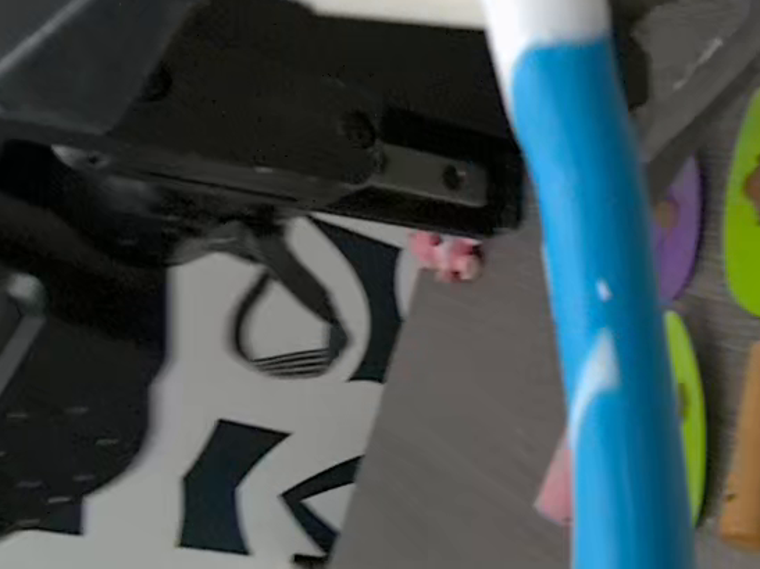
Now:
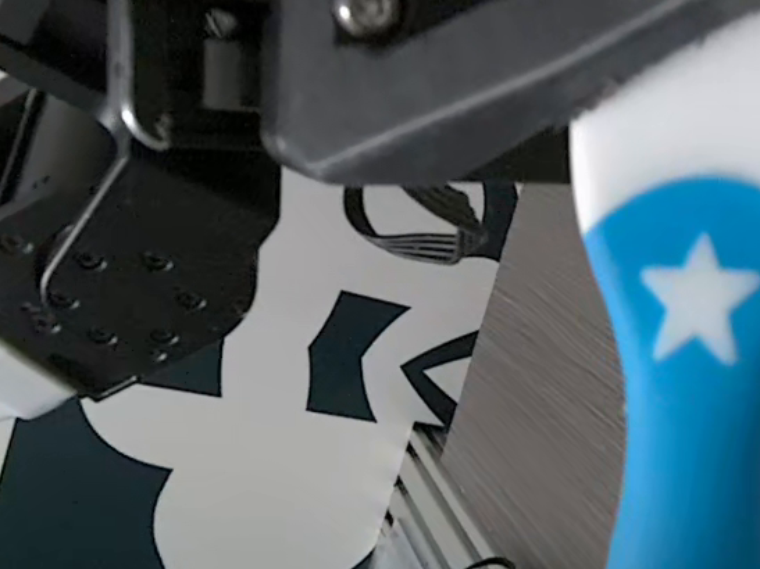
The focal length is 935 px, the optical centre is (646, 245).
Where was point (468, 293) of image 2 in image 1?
[351, 417]
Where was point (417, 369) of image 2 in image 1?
[296, 498]
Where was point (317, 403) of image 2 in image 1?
[190, 538]
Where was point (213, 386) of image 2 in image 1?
[78, 526]
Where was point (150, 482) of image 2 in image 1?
out of view
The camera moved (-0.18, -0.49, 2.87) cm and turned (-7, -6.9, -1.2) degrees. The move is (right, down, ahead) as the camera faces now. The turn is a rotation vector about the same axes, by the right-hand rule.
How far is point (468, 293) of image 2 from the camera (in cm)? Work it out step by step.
Same point in image 1: (351, 417)
Lens distortion: small, but non-square pixels can throw off triangulation
Depth ≈ 77.8 cm
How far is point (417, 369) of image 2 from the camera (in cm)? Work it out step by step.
Same point in image 1: (296, 498)
Lens distortion: small, but non-square pixels can throw off triangulation
Depth ≈ 77.7 cm
